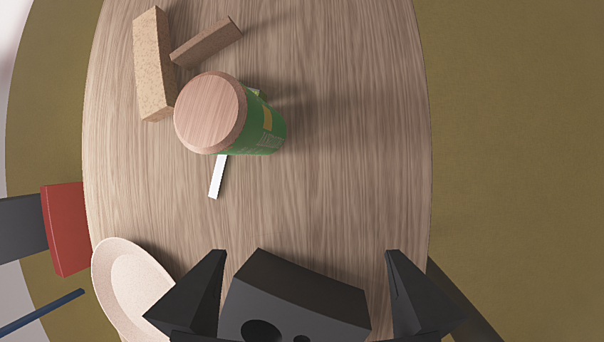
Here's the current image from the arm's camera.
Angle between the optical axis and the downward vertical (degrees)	8
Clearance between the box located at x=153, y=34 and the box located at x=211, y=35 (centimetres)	2
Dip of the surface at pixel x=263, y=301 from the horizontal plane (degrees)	0
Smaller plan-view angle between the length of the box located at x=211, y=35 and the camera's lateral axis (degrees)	26
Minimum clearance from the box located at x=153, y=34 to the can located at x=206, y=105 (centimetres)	9
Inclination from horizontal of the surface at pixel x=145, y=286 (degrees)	0
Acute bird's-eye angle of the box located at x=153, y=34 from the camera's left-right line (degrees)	73
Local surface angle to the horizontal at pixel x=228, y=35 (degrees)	90
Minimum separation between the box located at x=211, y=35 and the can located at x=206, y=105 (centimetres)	9
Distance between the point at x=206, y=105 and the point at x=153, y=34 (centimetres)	23
